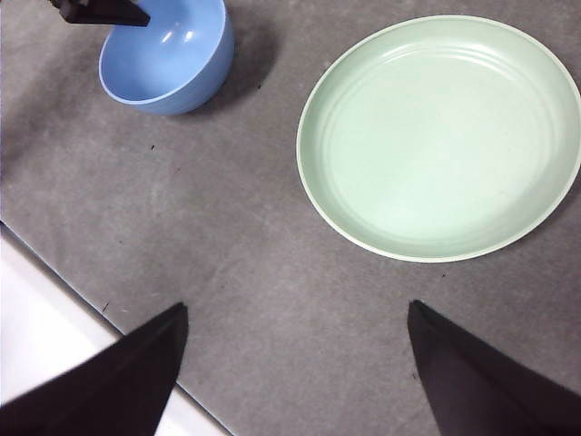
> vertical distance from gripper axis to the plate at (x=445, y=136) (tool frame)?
1.4 centimeters up
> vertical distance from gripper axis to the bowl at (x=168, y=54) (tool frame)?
7.4 centimeters up
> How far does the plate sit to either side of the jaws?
11.5 centimeters right
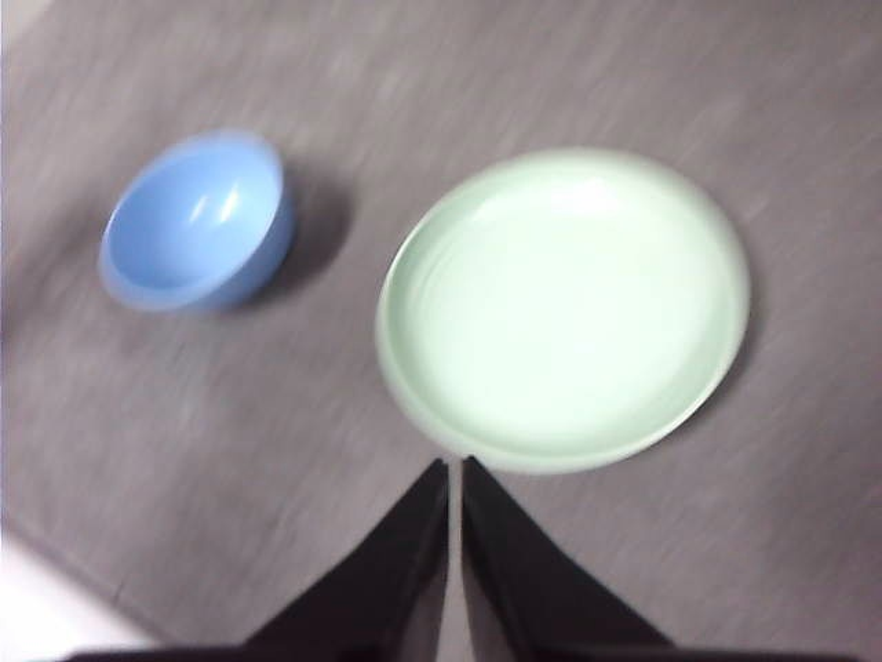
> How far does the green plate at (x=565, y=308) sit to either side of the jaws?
6.7 centimeters right
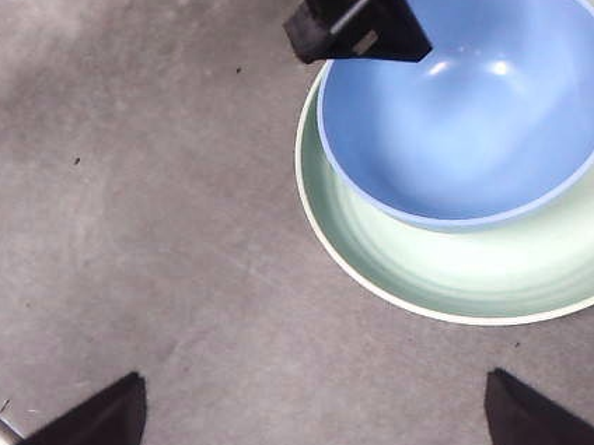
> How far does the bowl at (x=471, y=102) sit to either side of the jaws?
8.7 centimeters right
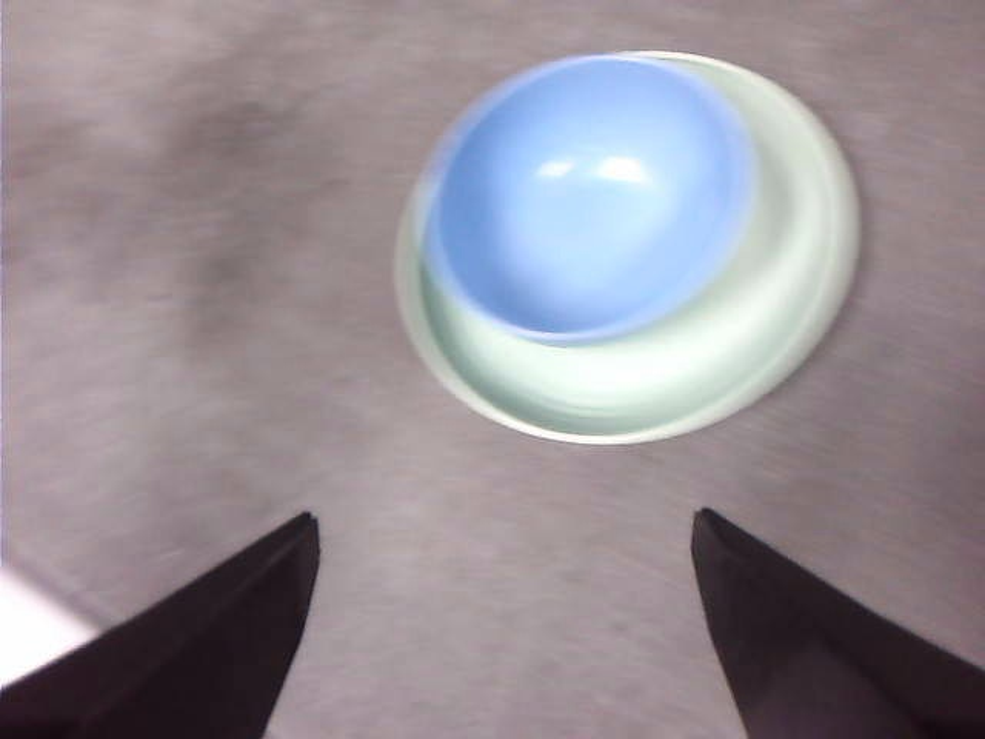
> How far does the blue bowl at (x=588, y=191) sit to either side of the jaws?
4.3 centimeters right
